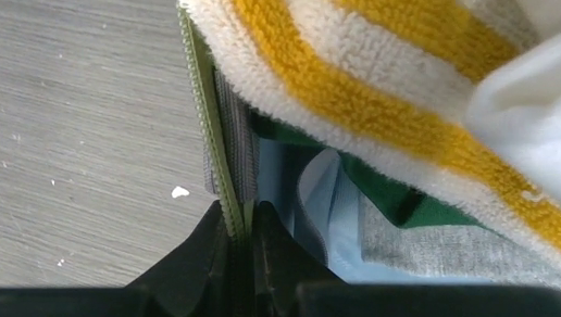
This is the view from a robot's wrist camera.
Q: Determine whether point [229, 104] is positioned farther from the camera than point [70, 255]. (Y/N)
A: N.
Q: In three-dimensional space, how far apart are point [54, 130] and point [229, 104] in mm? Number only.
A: 192
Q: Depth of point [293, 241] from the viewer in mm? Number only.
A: 105
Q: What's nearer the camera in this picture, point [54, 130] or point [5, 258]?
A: point [54, 130]
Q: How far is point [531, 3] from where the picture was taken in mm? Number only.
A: 114
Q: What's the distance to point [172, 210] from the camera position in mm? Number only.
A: 263
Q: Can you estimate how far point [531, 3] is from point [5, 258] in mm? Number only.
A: 329
